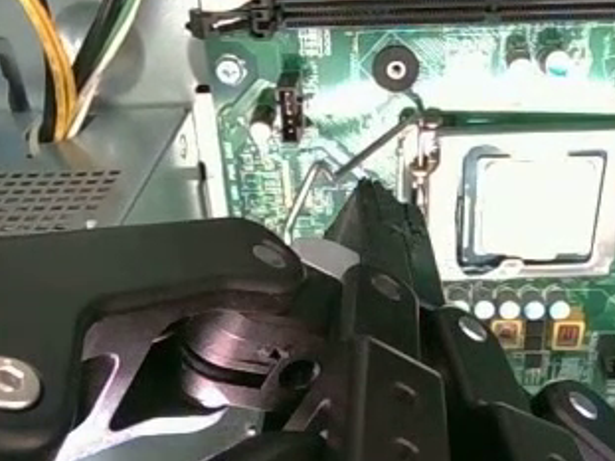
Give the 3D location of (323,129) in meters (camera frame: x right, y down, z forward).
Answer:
(0.004, -0.027, 0.217)

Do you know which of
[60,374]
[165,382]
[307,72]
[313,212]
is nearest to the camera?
[60,374]

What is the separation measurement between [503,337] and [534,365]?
0.070 feet

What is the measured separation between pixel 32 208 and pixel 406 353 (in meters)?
0.107

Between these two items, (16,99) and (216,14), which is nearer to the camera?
(216,14)

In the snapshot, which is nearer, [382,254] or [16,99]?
[382,254]

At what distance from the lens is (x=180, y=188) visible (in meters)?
0.219

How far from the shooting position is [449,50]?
0.202 metres

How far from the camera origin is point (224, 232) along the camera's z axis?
0.116m

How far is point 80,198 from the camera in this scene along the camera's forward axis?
7.29 inches

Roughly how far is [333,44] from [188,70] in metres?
0.044

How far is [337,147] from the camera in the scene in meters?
0.220

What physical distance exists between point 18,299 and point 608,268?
0.604ft

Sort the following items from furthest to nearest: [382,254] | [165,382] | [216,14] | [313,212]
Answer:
[313,212], [216,14], [382,254], [165,382]

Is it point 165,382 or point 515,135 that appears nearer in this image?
point 165,382

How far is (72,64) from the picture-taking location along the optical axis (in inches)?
8.00

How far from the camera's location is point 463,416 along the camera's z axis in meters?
0.106

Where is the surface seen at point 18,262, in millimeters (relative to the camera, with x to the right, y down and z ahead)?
(-33, 4, 90)

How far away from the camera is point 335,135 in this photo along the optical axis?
0.715ft

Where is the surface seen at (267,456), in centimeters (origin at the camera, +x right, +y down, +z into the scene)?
(-0.4, 2.4, 8.3)

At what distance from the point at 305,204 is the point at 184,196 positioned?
3.5cm

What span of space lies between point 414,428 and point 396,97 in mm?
135

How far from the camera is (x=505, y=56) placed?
0.201 metres
